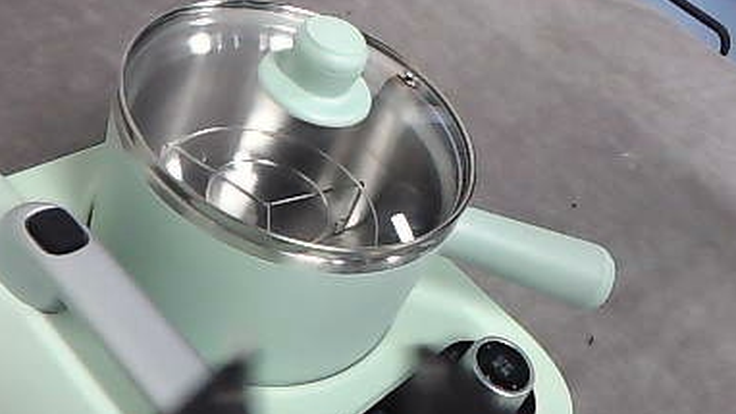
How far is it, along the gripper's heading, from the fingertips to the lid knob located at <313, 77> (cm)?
About 23 centimetres
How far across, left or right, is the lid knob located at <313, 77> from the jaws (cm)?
1 centimetre to the left
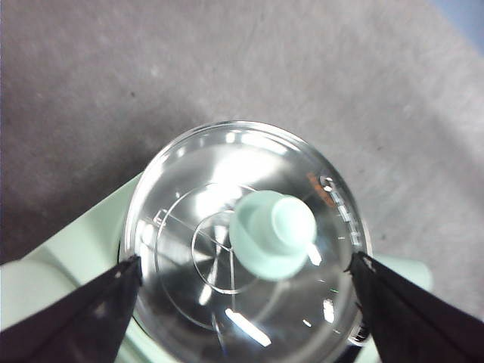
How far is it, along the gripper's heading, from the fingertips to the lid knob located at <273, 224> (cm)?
About 5 centimetres
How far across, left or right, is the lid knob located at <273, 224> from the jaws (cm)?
1 centimetre to the right
